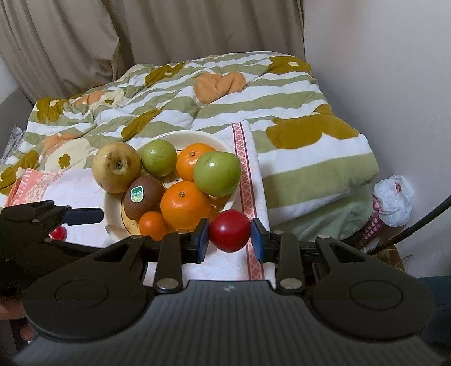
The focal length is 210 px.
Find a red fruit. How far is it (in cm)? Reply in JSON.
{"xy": [229, 229], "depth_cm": 12.7}
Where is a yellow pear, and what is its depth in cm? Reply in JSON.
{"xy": [116, 167], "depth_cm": 24.1}
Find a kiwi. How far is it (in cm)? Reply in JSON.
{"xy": [143, 200], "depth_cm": 23.9}
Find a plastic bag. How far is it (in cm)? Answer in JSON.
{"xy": [394, 200], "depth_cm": 47.4}
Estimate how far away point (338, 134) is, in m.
0.418
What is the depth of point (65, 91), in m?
1.133
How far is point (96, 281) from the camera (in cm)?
5.1
